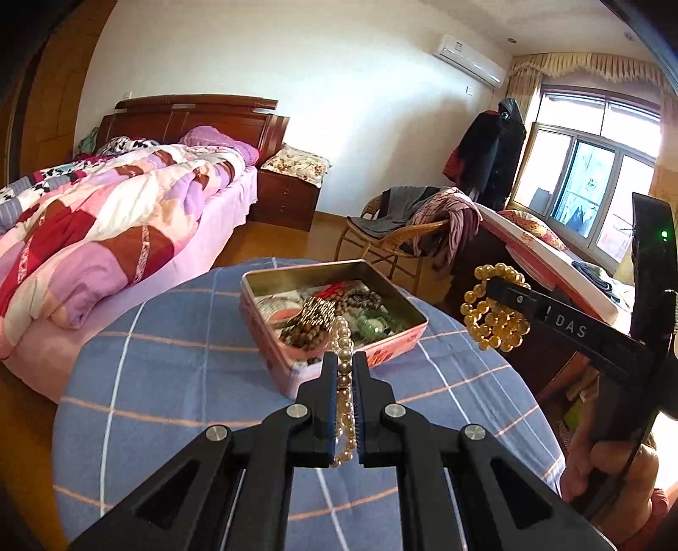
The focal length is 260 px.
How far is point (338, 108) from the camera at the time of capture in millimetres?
1949

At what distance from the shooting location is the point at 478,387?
303 mm

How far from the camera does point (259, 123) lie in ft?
5.85

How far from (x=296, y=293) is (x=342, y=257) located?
5.261 ft

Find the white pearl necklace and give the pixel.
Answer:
(345,381)

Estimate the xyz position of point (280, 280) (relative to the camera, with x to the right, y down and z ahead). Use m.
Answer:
(-0.081, -0.016, 0.340)

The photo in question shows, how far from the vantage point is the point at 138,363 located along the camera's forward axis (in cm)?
19.1

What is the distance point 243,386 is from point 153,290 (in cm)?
51.1

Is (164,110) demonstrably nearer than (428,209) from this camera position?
No

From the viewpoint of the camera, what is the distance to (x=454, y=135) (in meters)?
2.18

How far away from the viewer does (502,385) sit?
1.021ft

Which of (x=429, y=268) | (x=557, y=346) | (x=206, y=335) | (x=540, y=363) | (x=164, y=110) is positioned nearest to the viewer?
(x=206, y=335)

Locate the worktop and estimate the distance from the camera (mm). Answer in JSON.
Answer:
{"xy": [178, 364], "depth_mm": 214}

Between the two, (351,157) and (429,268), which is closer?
(429,268)

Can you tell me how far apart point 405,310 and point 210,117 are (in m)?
2.35

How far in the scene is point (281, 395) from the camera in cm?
23.6

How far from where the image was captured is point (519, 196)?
2156 mm

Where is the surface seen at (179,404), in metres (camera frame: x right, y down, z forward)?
(-0.145, 0.100, 0.184)

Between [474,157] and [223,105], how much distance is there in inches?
87.24

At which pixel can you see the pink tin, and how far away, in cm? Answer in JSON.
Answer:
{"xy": [281, 364], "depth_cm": 22.7}
